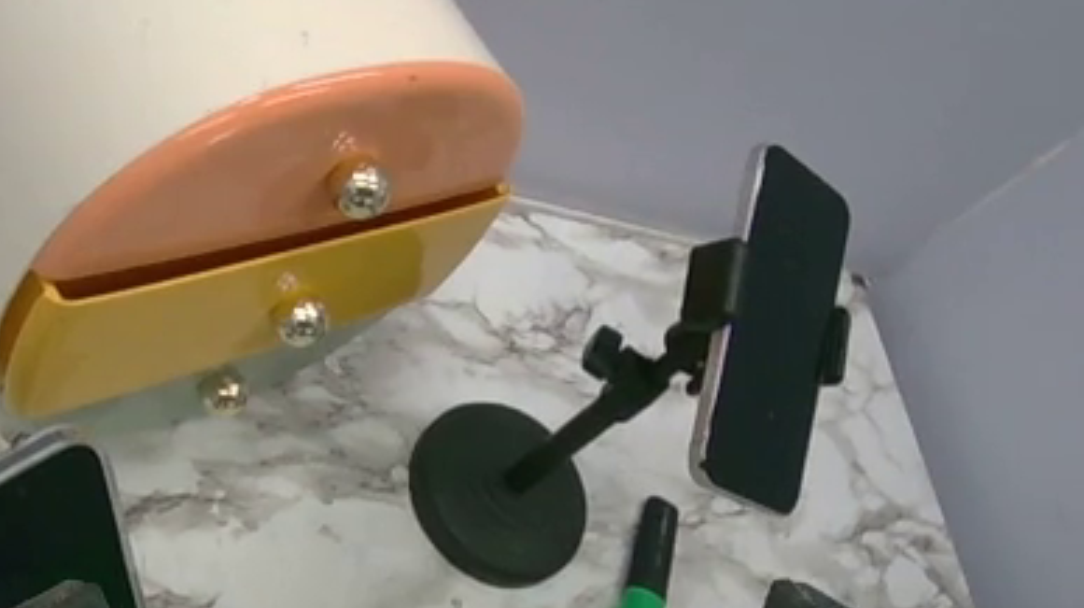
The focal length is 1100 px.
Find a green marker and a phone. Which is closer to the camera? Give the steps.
Green marker: pixel (654, 550), depth ≈ 66.8 cm
Phone: pixel (771, 354), depth ≈ 45.2 cm
Depths: 45.2 < 66.8
Answer: phone
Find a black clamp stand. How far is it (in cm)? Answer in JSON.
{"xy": [497, 494], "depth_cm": 62.0}
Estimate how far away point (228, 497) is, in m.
0.553
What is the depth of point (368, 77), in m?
0.360
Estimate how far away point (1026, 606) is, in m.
0.836
